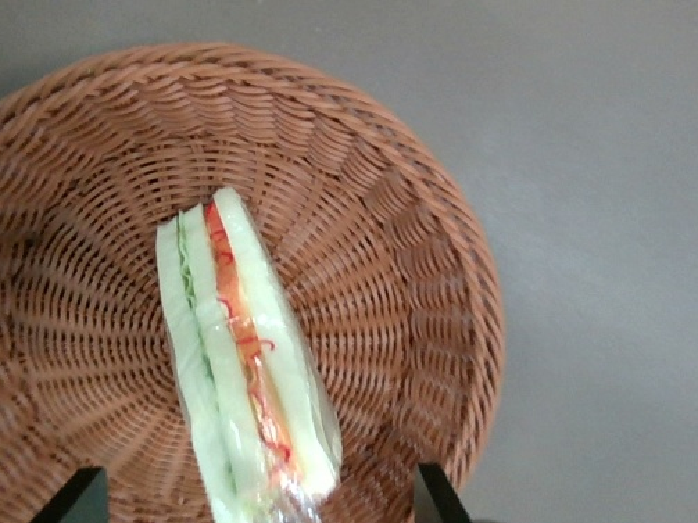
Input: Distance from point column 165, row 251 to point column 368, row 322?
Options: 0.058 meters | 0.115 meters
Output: 0.115 meters
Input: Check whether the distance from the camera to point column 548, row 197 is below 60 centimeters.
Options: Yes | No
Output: Yes
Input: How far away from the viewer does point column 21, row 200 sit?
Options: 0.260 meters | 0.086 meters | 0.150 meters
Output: 0.260 meters
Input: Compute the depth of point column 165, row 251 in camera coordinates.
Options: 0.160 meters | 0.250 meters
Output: 0.250 meters
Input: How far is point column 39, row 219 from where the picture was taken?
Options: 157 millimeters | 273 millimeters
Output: 273 millimeters
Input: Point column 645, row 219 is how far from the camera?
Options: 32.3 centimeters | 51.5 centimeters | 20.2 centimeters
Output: 32.3 centimeters
